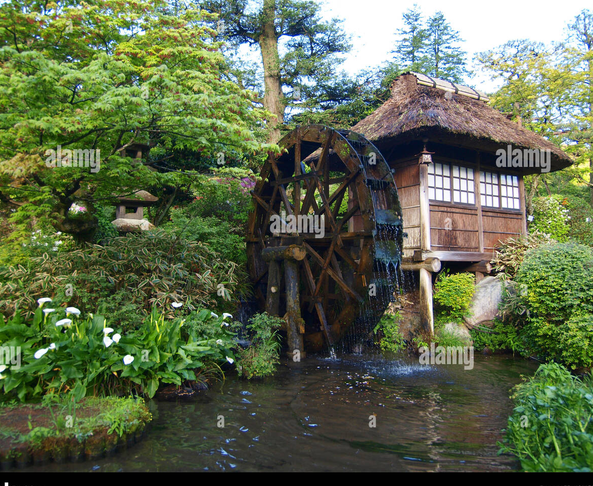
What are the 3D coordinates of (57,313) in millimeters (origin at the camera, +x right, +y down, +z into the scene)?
(-3031, 893, 5471)

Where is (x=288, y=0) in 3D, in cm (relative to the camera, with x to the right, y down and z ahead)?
(-31, -927, 1664)

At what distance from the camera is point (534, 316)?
8.37 m

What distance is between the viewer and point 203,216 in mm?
11311

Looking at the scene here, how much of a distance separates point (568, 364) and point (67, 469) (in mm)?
7729

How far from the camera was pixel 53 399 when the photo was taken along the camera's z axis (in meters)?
4.52

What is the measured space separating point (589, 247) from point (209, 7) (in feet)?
48.7

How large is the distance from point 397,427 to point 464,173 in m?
7.40

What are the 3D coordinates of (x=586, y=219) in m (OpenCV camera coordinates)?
(8.82, -0.72, 13.10)

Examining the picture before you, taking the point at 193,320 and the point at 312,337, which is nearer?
the point at 193,320

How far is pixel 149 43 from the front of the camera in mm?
7350

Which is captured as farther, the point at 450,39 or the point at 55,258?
the point at 450,39

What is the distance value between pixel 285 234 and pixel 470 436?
18.8 ft

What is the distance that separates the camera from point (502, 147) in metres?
10.3

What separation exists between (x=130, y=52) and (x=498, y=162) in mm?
8554

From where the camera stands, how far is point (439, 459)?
395 cm

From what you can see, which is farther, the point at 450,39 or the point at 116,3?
the point at 450,39

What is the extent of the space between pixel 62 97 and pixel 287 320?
517 cm

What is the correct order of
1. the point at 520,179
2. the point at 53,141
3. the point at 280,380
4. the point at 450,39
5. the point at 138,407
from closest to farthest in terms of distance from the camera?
the point at 138,407 < the point at 53,141 < the point at 280,380 < the point at 520,179 < the point at 450,39

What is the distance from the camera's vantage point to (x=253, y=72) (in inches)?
696

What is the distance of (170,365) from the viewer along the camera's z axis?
216 inches

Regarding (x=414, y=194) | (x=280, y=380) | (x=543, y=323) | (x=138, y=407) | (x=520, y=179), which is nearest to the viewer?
(x=138, y=407)

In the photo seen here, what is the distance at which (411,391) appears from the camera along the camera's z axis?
6177mm
